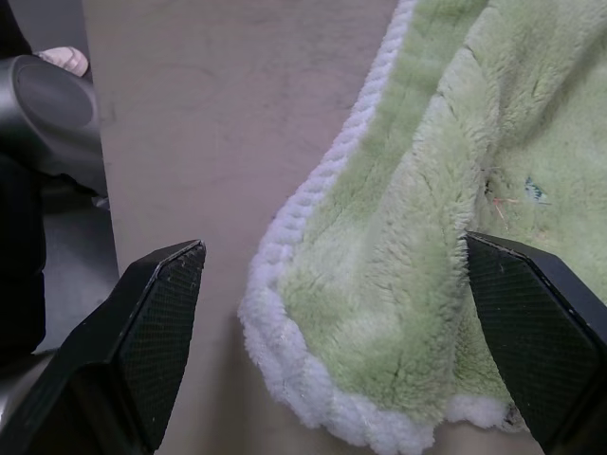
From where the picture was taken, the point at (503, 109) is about 121 mm away.
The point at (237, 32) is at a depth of 175 mm.
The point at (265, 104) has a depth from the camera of 161 mm.
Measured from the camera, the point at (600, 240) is 124 mm away.
